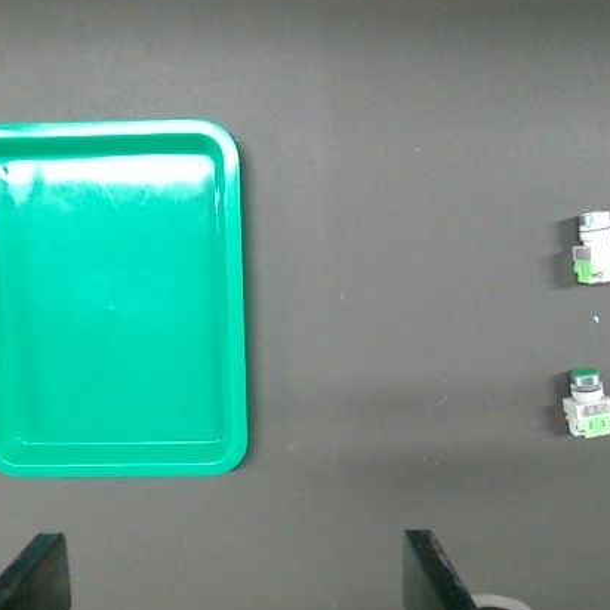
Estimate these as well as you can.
delta to the green tray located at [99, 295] (gripper frame) ... Left: 16.0 centimeters, up: 8.3 centimeters, forward: 40.2 centimeters
